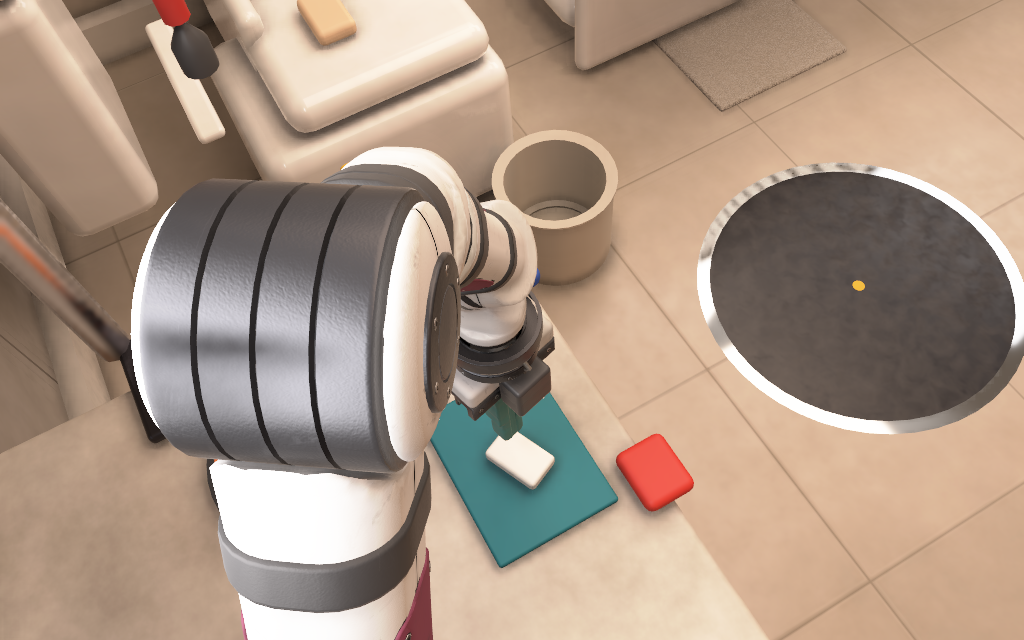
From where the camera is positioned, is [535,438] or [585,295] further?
[585,295]

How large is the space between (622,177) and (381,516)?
189.2cm

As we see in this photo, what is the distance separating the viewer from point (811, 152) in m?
2.04

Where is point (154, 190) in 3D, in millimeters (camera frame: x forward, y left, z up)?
(1553, 655, 237)

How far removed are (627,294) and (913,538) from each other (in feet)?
2.42

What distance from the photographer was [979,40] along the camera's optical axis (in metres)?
2.19

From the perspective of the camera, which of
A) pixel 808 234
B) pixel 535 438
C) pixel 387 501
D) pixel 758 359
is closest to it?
pixel 387 501

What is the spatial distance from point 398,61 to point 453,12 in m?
0.16

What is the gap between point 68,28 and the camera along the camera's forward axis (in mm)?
1437

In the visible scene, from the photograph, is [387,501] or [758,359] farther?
[758,359]

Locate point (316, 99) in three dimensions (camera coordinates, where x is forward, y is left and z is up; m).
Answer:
(1.595, 0.368, 0.415)

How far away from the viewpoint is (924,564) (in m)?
1.55

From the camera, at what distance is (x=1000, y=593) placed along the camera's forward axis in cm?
151.5

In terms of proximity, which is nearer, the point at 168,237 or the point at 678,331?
the point at 168,237

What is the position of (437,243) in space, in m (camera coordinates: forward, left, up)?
(0.205, 0.018, 0.019)

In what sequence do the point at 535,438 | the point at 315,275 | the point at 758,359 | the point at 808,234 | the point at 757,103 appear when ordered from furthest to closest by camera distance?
the point at 757,103, the point at 808,234, the point at 758,359, the point at 535,438, the point at 315,275

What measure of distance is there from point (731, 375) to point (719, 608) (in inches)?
43.61

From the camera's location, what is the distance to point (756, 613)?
1.52 meters

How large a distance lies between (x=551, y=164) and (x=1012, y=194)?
1064 millimetres

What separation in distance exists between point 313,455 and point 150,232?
204.2 centimetres

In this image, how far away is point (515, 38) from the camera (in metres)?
2.31

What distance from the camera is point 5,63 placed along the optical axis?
1.22 m

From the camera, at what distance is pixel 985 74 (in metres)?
2.13
